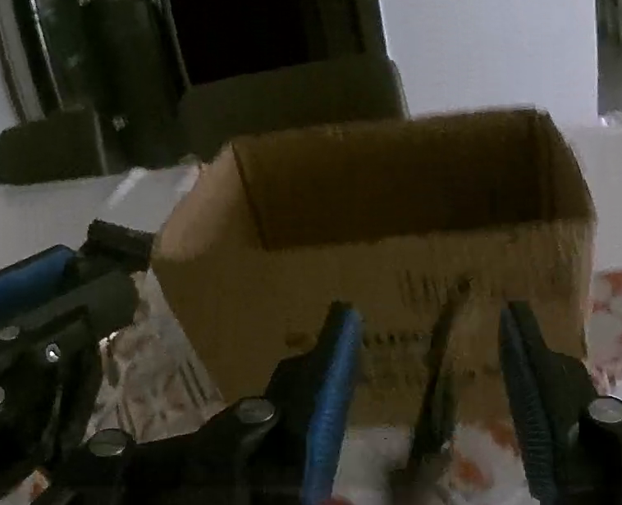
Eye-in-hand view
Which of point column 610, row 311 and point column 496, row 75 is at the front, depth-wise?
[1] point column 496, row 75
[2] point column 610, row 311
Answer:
2
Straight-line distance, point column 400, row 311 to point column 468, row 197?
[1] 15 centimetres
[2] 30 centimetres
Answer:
1
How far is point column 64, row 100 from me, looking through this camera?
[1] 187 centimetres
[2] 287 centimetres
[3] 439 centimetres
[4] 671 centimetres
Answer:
1
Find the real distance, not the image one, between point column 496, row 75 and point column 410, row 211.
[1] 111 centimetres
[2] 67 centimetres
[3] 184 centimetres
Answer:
1
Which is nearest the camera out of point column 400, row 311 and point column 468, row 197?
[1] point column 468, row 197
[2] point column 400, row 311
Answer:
2
